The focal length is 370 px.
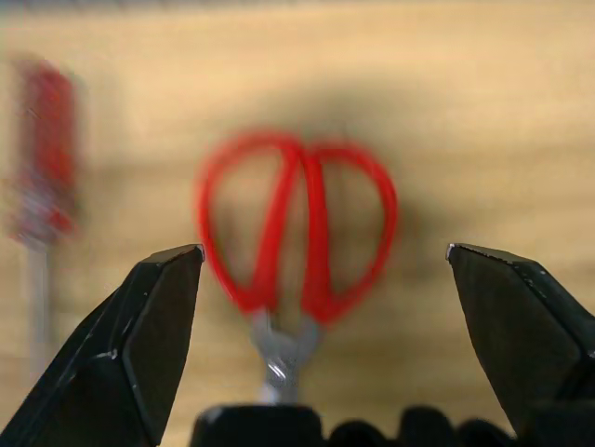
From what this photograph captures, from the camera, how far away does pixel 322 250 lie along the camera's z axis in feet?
0.483

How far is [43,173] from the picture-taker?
0.500ft

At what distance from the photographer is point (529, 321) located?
71 millimetres

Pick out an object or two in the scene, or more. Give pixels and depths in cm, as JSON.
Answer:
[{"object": "red-handled scissors", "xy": [298, 223], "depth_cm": 15.7}]

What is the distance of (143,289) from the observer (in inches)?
2.79

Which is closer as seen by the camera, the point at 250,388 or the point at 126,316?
the point at 126,316

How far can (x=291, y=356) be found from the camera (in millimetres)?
130

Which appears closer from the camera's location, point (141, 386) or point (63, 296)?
point (141, 386)

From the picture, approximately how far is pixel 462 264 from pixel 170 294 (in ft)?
0.246

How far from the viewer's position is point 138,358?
64 millimetres

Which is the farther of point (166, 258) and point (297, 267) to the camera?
point (297, 267)

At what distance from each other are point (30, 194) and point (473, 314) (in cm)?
17.2

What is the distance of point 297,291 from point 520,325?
0.086 metres

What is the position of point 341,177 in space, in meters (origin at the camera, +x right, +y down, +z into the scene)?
(0.020, -0.021, 0.164)

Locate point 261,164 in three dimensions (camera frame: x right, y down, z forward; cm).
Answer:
(-1.6, -2.8, 16.7)

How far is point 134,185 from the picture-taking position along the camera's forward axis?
0.163 metres

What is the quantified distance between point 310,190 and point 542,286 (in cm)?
9.9

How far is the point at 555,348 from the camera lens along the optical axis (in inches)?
2.54
